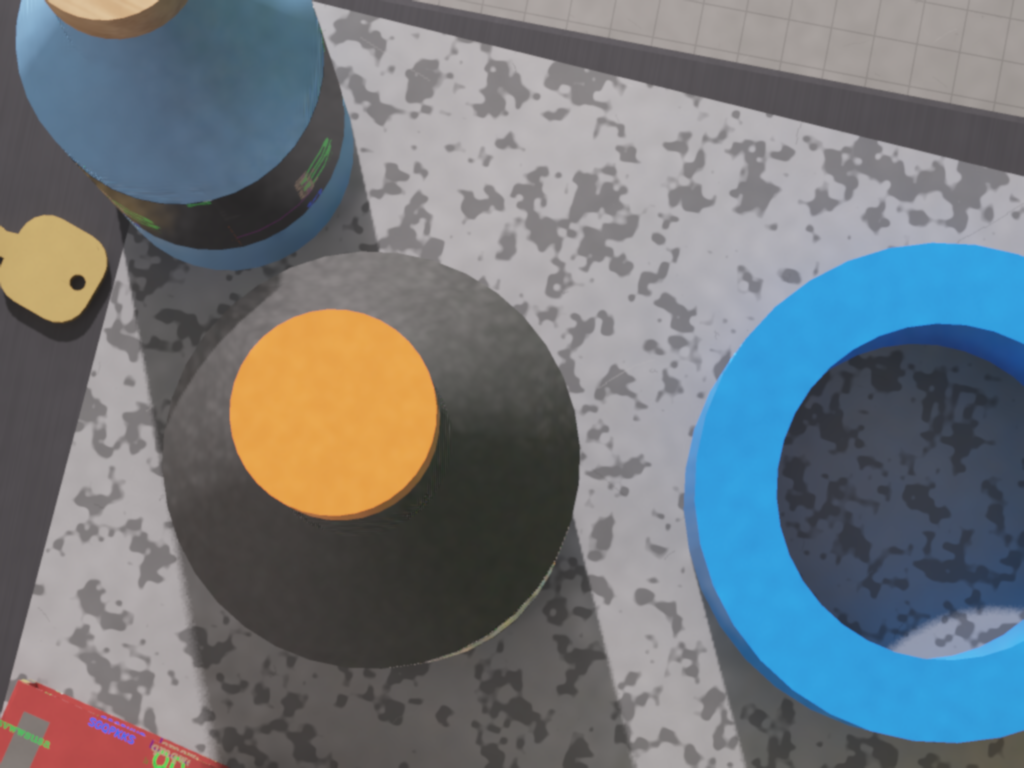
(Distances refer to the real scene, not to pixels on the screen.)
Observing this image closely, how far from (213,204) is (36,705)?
0.483 ft

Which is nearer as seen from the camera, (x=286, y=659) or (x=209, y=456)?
(x=209, y=456)

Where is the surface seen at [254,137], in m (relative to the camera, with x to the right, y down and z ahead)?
(-0.051, -0.049, 0.615)

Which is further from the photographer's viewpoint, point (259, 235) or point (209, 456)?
point (259, 235)

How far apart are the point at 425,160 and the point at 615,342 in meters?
0.06

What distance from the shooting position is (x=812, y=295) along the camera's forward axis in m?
0.71

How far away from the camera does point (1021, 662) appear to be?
27.62 inches

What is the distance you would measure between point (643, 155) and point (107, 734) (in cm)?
18.9

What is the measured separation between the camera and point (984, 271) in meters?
0.71

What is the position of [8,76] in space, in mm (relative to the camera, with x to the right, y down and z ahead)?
(-123, -75, 763)

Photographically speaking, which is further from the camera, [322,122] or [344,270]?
[322,122]

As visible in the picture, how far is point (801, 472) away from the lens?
75.3cm

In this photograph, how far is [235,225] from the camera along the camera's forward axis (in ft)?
2.25

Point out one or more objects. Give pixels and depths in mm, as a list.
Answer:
- key [51,267]: 755 mm

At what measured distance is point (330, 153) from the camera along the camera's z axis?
2.297 ft

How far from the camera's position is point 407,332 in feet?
1.74

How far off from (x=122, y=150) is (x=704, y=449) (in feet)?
0.54

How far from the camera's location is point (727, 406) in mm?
707
